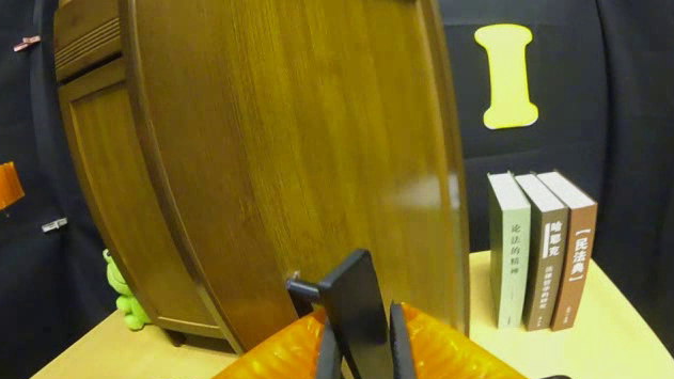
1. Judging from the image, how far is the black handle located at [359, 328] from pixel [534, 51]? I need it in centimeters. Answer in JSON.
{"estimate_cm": 91}
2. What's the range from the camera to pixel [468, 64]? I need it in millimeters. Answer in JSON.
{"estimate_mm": 750}
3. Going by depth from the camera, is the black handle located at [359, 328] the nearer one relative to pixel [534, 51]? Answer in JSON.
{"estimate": true}
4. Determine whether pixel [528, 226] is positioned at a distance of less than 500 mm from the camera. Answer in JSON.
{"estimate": true}
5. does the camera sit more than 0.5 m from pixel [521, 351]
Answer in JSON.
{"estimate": false}
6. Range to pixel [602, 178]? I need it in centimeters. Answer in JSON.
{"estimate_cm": 79}
